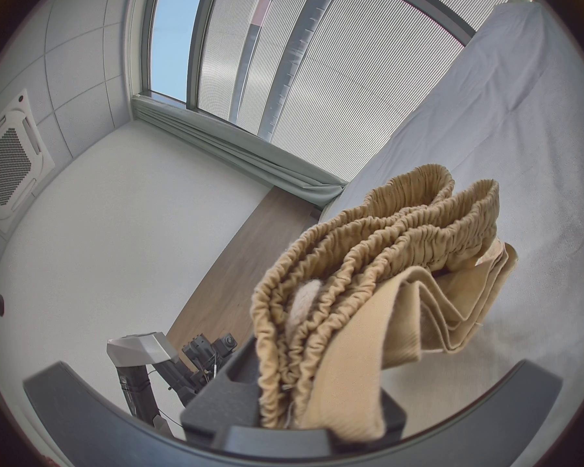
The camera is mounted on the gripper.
Prompt: What is the true 3D distance from the point at (252,283) to the point at (255,221) (mm)? Number only.
Response: 445

Prompt: What is the true 3D distance from the point at (222,234) to the point at (152,120) (mm)? Number only.
Response: 1571

Prompt: What is the true 3D distance from the point at (192,306) to the point at (271,224) (mm)? Number only.
Response: 749

Prompt: Which of the point at (255,221) or the point at (252,283) is the shorter distance from the camera?
Response: point at (252,283)

Prompt: Estimate the distance between the camera and the point at (200,238). I need it in mm. Number only.
Response: 1033

Prompt: Which is at less depth: the point at (192,306) or the point at (152,120)?
Response: point at (192,306)

Prompt: What's the camera depth reading for the point at (222,234) (mm)? Number only.
Response: 1096

Prompt: Are the camera and the point at (271,224) less than 500 mm apart? Answer yes or no.
Response: no

